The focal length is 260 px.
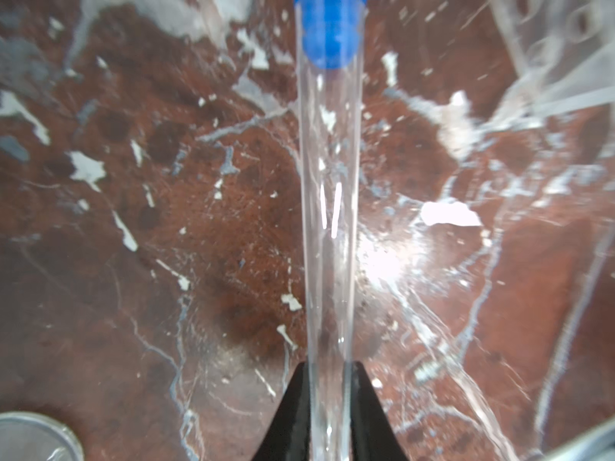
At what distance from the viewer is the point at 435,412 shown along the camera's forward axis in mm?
123

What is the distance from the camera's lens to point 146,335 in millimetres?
105

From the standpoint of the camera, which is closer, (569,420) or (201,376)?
(201,376)

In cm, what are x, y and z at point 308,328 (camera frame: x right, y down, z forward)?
(0.1, 3.8, 10.8)

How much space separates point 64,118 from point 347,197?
3.73 inches

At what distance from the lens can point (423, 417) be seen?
0.12 m

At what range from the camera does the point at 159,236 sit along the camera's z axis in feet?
0.32

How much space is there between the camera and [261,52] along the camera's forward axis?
0.09m

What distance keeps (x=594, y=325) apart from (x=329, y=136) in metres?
0.16

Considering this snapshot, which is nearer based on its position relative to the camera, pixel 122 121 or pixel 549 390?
pixel 122 121

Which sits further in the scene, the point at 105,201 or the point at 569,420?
the point at 569,420

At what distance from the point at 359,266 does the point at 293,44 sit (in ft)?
0.26

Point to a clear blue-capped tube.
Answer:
(328, 200)

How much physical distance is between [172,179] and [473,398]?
0.16m

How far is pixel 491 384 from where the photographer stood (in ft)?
0.40

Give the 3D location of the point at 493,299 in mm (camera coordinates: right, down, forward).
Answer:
(87, 30, 113)

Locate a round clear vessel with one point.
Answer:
(19, 437)

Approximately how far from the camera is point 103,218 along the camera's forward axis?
95 millimetres

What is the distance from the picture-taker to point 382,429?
0.06 meters
